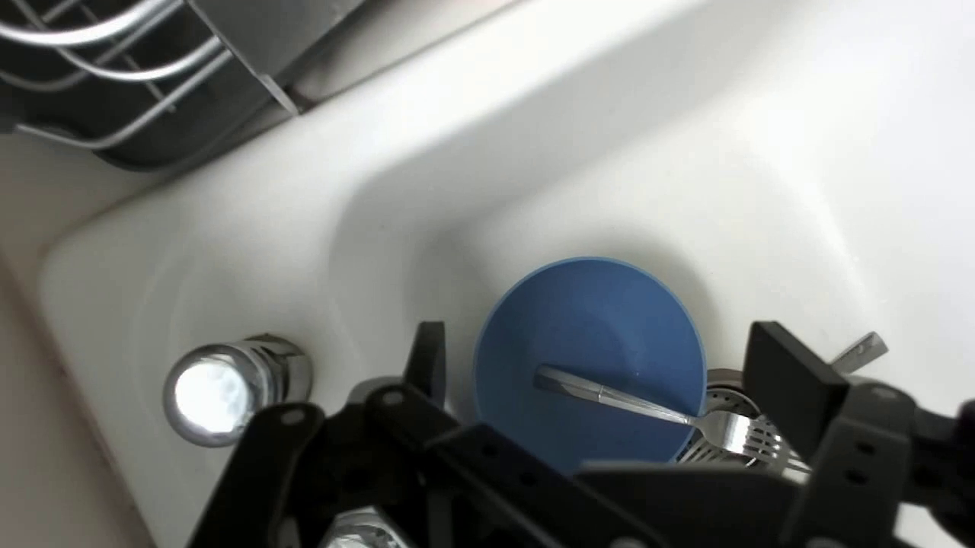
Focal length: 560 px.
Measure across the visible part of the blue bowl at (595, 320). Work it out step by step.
Real size ≈ 17.0 cm
Edges: (474, 375), (702, 351)
Size in pixels = √((702 - 474)² + (375 - 351)²) = 229 px
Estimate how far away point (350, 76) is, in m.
0.30
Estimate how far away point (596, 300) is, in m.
0.46
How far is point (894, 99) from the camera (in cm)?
37.5
